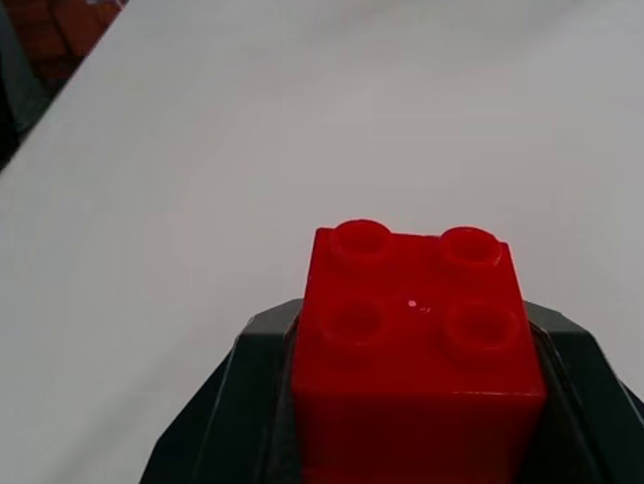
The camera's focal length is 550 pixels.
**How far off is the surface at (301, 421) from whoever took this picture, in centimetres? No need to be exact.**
About 7 cm.

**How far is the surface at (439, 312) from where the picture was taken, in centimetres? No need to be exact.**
About 7 cm.

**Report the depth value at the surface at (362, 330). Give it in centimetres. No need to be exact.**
About 7 cm.

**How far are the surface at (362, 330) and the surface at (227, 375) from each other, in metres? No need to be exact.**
About 0.02 m.

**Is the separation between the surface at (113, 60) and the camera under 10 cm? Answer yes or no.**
No.

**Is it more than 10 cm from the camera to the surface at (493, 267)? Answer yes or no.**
No.

